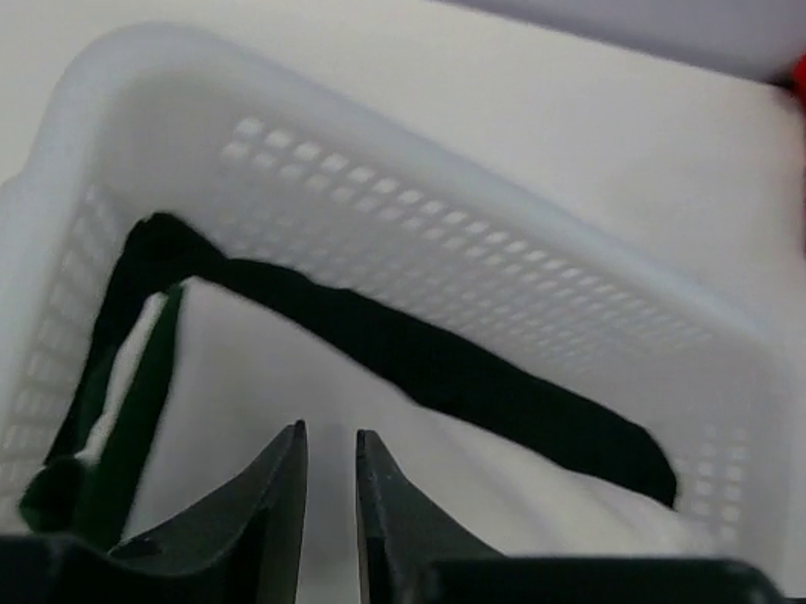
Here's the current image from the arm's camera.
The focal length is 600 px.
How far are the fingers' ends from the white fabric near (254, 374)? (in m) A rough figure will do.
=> Approximately 0.04 meters.
